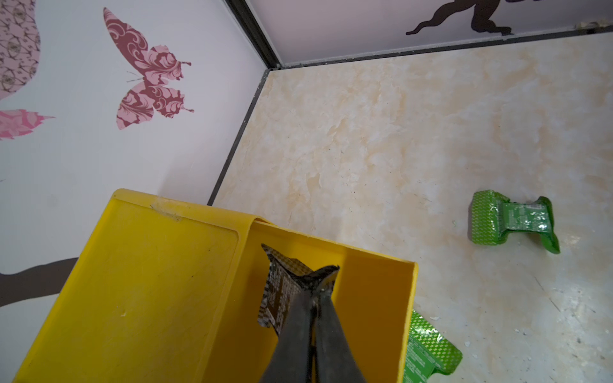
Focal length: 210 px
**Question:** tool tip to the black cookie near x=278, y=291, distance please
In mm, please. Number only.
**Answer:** 15

